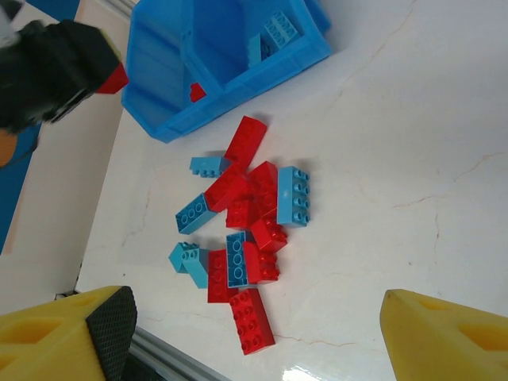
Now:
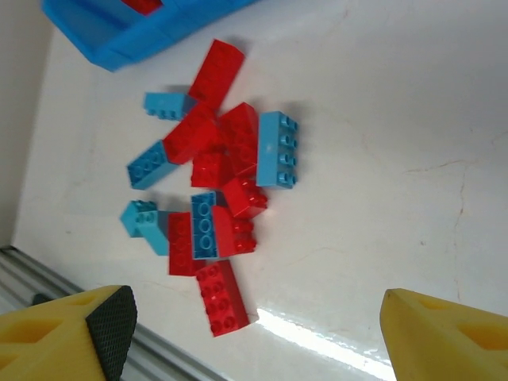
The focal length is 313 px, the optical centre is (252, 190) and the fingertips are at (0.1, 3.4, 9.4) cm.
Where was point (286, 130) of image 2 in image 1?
[298, 180]
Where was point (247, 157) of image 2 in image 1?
[269, 202]
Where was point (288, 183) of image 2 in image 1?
[302, 221]
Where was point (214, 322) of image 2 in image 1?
[245, 341]
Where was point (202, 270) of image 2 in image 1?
[235, 296]
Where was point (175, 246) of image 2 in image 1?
[212, 278]
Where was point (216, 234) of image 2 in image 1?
[246, 265]
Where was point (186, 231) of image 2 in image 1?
[222, 265]
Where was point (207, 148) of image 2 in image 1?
[239, 197]
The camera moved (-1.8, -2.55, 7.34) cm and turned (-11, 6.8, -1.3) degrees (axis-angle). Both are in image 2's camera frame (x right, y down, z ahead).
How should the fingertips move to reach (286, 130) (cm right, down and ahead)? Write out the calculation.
Same point in image 1: (298, 180)
Lens distortion: small
Corrected for the turn = (298, 180) rotated by (11, -6.8, 1.3) degrees = (262, 120)
Parallax in x = 262 - 286 = -24 px
Pixels from centre = 262 - 252 = 10 px
Depth = (focal length * move right - pixels from centre * move ahead) / parallax = (313 * (-1.8) - 10 * 7.34) / (-24) = (-563.4 - 73.4) / (-24) = -636.8 / (-24) = 26.5 cm
Right of the camera = (x - centre x) * depth / focal length = (286 - 252) * 26.5 / 313 = 2.9 cm
Down from the camera = (y - centre y) * depth / focal length = (130 - 190) * 26.5 / 313 = -5.1 cm
From the fingertips = (right, down, depth) - fingertips = (2.9, -5.1, 26.5) - (0.1, 3.4, 9.4) = (2.8, -8.5, 17.1) cm
If I closed now, would that point be between the fingertips? no
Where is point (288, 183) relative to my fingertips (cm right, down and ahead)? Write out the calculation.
Same point in image 1: (302, 221)
Lens distortion: small
Corrected for the turn = (302, 221) rotated by (11, -6.8, 1.3) degrees = (264, 161)
Parallax in x = 264 - 288 = -24 px
Pixels from centre = 264 - 252 = 12 px
Depth = (focal length * move right - pixels from centre * move ahead) / parallax = (313 * (-1.8) - 12 * 7.34) / (-24) = (-563.4 - 88.08) / (-24) = -651.48 / (-24) = 27.1 cm
Right of the camera = (x - centre x) * depth / focal length = (288 - 252) * 27.1 / 313 = 3.1 cm
Down from the camera = (y - centre y) * depth / focal length = (183 - 190) * 27.1 / 313 = -0.6 cm
From the fingertips = (right, down, depth) - fingertips = (3.1, -0.6, 27.1) - (0.1, 3.4, 9.4) = (3.0, -4.0, 17.7) cm
If I closed now, would that point be between the fingertips? no
